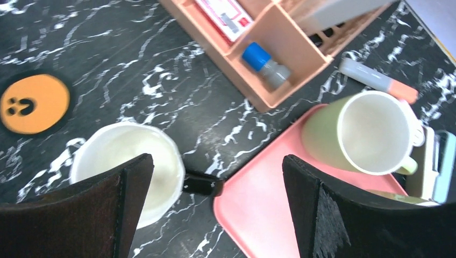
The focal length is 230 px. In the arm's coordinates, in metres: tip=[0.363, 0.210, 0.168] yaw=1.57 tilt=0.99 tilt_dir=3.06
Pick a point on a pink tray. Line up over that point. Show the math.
Pink tray: pixel (250, 206)
Spot straight below the gripper: (206, 158)
Offset right in the image ≈ 0.057 m
Offset up in the image ≈ -0.062 m
Image right, in the arm's axes = (cos(yaw), sin(yaw)) = (cos(1.57), sin(1.57)) = (0.001, 1.000)
Image up, in the arm's axes = (-sin(yaw), cos(yaw)) = (-1.000, 0.001)
Move = offset right * image right + offset up * image up = 0.057 * (0.001, 1.000) + (-0.062) * (-1.000, 0.001) = (0.062, 0.057) m
Goal = tip + move = (0.363, 0.210) + (0.062, 0.057) = (0.425, 0.267) m
Distance to move = sqrt(0.062^2 + 0.057^2) = 0.084 m
Lined up before the move (within 0.02 m)? 0.084 >= 0.02, so no
